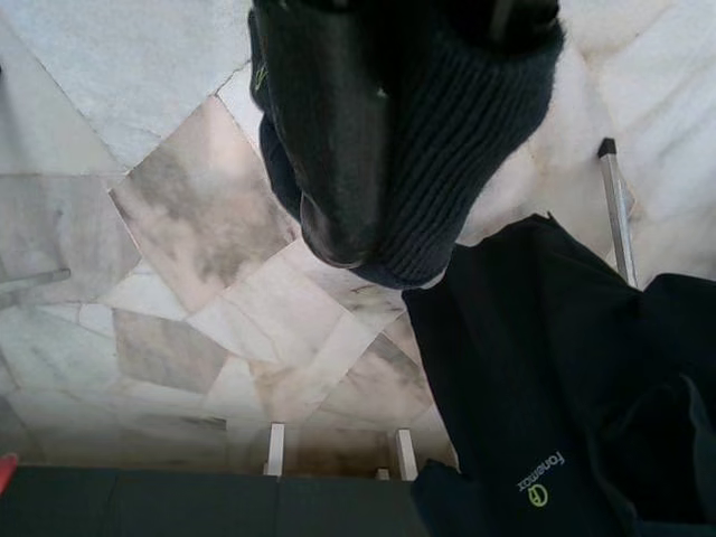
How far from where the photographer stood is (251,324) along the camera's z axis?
1.11 m

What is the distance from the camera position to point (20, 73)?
71.5 cm

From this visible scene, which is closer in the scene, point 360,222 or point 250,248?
point 360,222

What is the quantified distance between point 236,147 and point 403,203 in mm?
821

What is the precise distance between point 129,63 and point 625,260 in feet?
3.09

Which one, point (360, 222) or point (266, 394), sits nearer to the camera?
point (360, 222)

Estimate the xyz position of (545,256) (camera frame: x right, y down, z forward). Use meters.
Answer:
(0.290, -0.030, 0.695)

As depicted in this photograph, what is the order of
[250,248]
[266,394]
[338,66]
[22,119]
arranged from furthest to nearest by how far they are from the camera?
[266,394]
[250,248]
[22,119]
[338,66]

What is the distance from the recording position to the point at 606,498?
0.47m

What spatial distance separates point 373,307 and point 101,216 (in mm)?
621

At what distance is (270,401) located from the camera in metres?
1.30

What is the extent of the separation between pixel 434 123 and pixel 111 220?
3.185 ft

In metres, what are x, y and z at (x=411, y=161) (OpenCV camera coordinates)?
(0.008, -0.018, 0.070)

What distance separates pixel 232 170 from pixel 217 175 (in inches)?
1.17

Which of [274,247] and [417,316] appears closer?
[417,316]

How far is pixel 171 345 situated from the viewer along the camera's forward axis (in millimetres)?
1122

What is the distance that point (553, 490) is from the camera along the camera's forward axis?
519 mm

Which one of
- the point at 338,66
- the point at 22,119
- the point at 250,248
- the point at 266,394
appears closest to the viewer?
the point at 338,66

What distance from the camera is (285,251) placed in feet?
3.20

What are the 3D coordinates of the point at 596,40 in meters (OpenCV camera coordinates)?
(0.412, -0.407, 0.768)

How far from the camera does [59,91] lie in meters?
0.74

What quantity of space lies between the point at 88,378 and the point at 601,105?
1.35 m

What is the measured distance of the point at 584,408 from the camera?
53.8 cm
